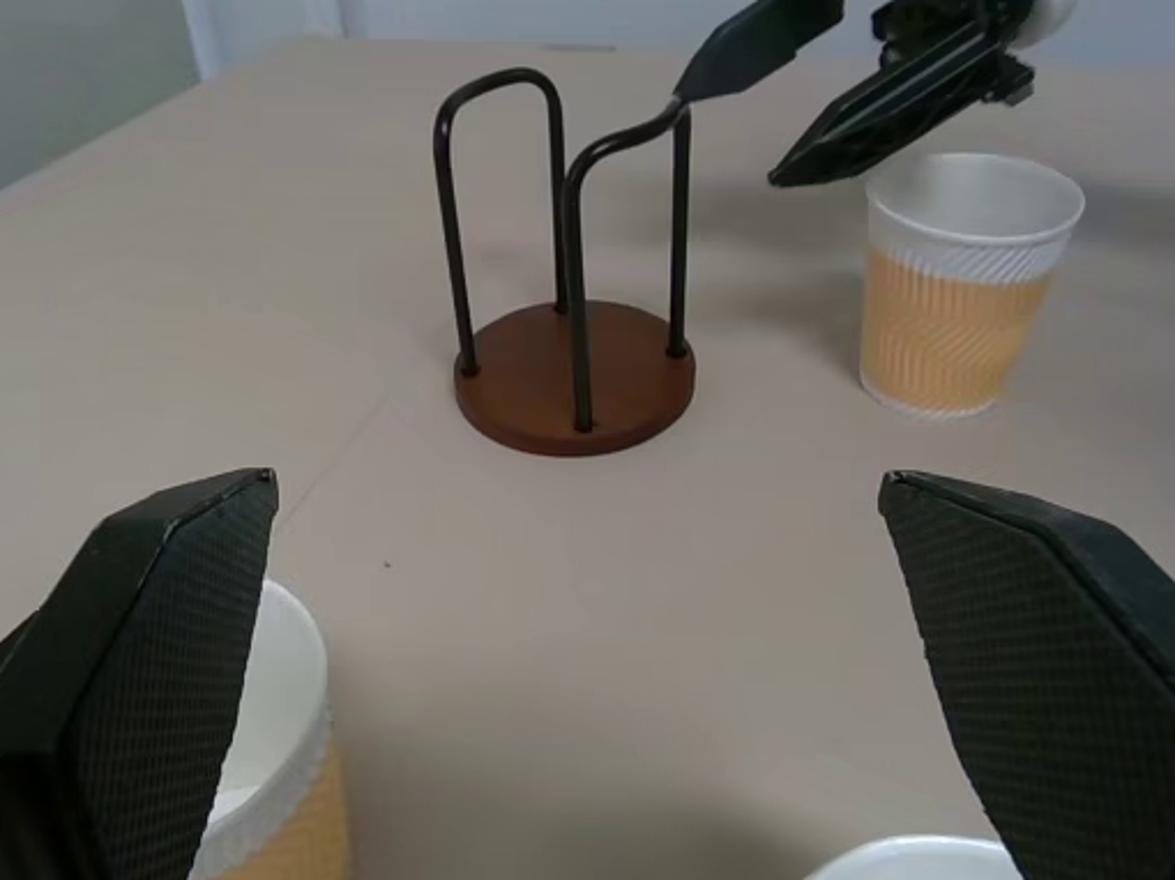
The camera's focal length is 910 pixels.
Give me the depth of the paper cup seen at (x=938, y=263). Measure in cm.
30.9 cm
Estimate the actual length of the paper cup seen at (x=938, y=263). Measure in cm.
9.8 cm
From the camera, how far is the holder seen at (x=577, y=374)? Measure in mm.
353 mm
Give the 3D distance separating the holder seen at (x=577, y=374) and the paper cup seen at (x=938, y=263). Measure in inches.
5.2 in
